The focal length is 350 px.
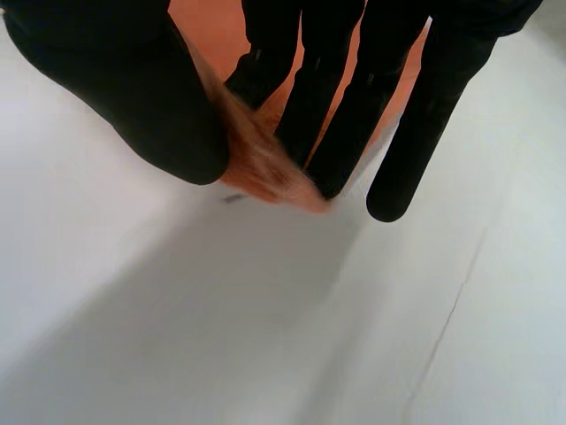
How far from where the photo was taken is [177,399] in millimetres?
177

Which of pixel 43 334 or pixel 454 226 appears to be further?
pixel 454 226

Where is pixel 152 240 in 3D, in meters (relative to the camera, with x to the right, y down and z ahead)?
(-0.071, 0.017, 0.194)

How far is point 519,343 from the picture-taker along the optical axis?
250 millimetres

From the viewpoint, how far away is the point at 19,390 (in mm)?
160

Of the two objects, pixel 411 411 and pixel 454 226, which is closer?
pixel 411 411

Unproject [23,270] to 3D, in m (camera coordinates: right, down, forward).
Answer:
(-0.128, 0.030, 0.173)

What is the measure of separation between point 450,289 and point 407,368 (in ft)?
0.211

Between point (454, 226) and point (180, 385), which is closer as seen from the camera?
point (180, 385)

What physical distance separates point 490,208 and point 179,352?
0.253 meters

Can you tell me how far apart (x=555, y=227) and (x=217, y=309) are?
295 mm

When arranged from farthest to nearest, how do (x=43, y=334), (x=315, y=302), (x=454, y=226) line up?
(x=454, y=226), (x=315, y=302), (x=43, y=334)

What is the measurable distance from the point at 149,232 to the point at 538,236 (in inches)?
11.83

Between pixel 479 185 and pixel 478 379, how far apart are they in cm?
14.6

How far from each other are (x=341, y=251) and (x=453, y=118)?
0.181m

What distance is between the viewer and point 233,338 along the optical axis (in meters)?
0.193

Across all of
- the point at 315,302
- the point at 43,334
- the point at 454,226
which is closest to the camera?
the point at 43,334

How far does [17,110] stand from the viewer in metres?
0.188

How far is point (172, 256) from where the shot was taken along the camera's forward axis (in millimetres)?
194

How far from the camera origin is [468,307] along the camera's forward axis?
244 millimetres

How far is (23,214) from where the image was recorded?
0.586 feet

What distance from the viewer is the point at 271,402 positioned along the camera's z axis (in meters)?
0.190

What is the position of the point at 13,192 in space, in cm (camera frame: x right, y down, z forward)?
(-13.9, -0.9, 18.0)
